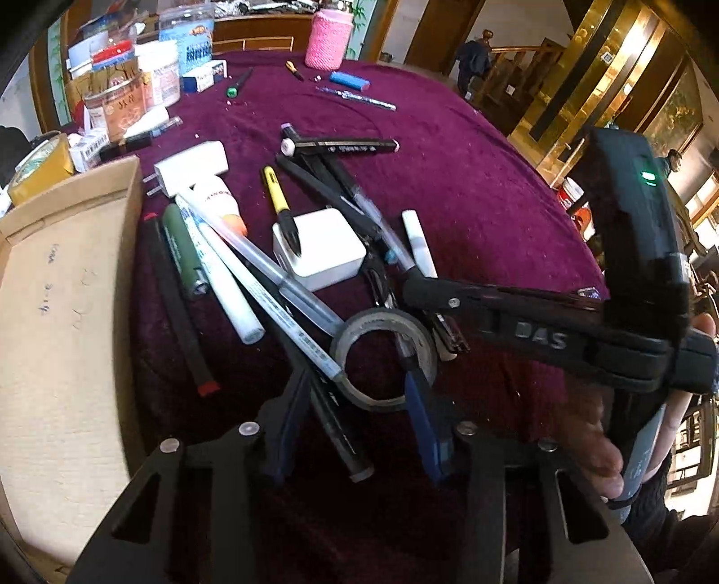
1. How far away from the viewer does the point at [250, 100] sit? (in metres)
0.293 meters.
2. How far away from the viewer does the counter at pixel [472, 180] sit? (in metres)
0.311 meters.
3. How far away from the viewer does the point at [128, 325] sit? (in metres)
0.125 meters.
4. How far away from the viewer does the point at [470, 340] sit? (in metres)
0.192 meters.
5. How far away from the viewer does the point at [318, 207] sit? (in metres)
0.217 meters.
